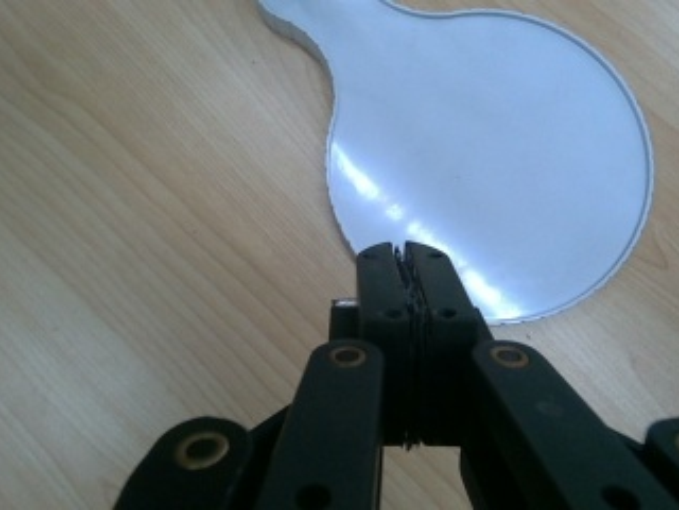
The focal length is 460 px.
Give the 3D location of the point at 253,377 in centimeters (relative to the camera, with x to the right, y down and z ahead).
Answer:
(-4.4, 6.3, 24.2)

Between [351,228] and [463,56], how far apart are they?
0.112m

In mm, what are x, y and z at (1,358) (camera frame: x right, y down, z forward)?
(-180, 55, 252)

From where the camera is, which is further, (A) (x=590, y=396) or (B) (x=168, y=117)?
(B) (x=168, y=117)

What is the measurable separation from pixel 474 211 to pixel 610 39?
13.2 centimetres

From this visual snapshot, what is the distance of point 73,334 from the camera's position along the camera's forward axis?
251mm

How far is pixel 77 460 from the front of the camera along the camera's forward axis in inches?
9.56

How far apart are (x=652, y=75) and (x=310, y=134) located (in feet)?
0.637

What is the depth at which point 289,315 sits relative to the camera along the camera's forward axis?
0.244 meters

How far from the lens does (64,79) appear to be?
0.884 feet

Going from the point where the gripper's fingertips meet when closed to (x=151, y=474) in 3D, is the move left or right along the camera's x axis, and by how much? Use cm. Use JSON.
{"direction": "left", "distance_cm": 3.5}

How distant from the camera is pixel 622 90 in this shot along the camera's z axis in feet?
0.773

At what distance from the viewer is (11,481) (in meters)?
0.244

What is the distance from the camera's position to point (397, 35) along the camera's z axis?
248 millimetres

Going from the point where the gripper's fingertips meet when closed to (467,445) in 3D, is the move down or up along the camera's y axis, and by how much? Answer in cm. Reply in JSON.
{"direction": "down", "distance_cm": 2.5}

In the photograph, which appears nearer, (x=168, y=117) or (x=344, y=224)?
(x=344, y=224)

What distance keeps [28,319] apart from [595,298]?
30.2 centimetres

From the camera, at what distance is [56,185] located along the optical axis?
0.859 feet

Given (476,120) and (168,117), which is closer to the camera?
(476,120)

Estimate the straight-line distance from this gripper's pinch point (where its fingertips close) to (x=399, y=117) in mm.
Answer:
153

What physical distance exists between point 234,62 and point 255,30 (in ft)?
0.074

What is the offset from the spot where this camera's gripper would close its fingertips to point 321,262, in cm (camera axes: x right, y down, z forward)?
(-2.3, -0.2, 13.5)

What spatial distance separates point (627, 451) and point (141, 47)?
0.978 ft

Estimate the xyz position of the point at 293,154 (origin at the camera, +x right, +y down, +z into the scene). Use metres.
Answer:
(-0.025, -0.055, 0.255)

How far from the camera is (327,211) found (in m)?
0.250
